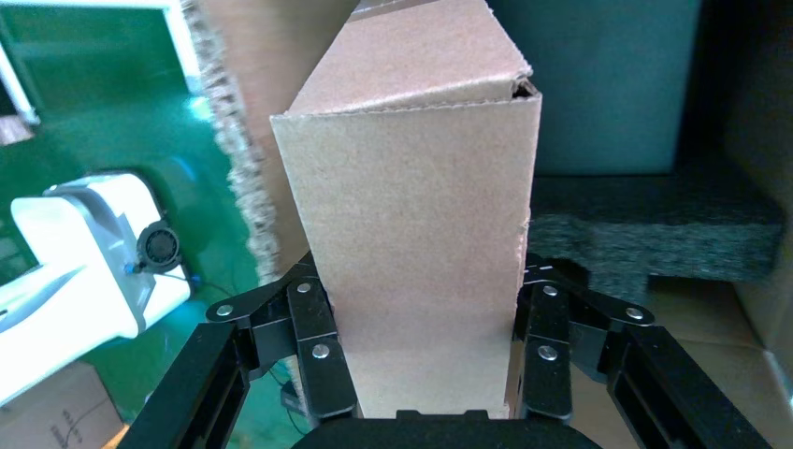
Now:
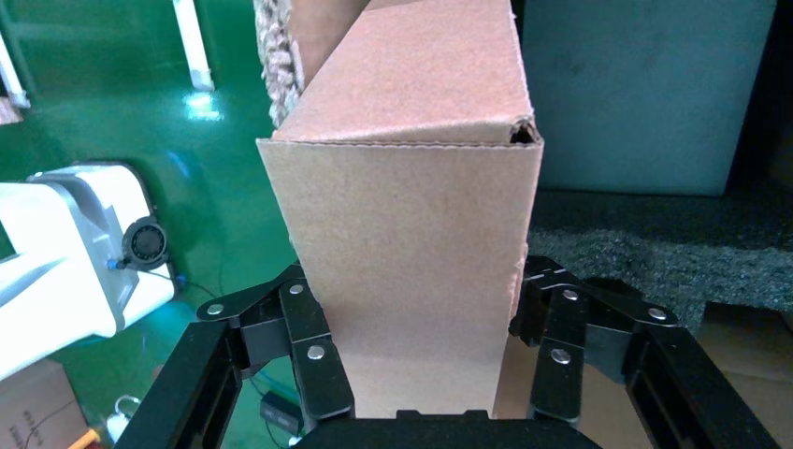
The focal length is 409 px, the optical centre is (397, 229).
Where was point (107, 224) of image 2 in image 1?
[121, 231]
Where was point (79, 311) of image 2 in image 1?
[101, 315]
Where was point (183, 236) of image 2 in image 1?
[194, 237]
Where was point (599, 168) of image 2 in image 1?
[555, 154]
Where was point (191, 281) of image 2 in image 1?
[205, 280]
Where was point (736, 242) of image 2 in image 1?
[667, 219]
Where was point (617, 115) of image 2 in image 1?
[566, 102]
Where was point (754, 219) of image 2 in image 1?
[692, 194]
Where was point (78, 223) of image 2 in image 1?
[93, 232]
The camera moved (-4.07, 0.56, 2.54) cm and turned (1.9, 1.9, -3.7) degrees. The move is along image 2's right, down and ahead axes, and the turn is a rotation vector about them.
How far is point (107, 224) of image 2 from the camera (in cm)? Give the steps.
In image 1: (121, 231)
Lens distortion: small
With the camera's turn undone = (121, 231) rotated by (-1.9, -1.9, 3.7) degrees = (101, 226)
Shift in x = 101 − 107 = -6 px, too small to triangulate
Estimated depth ≈ 140.5 cm
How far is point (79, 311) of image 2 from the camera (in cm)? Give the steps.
In image 1: (101, 315)
Lens distortion: small
With the camera's turn undone = (101, 315) rotated by (-1.9, -1.9, 3.7) degrees = (72, 311)
Shift in x = 72 − 79 = -7 px, too small to triangulate
Estimated depth ≈ 144.5 cm
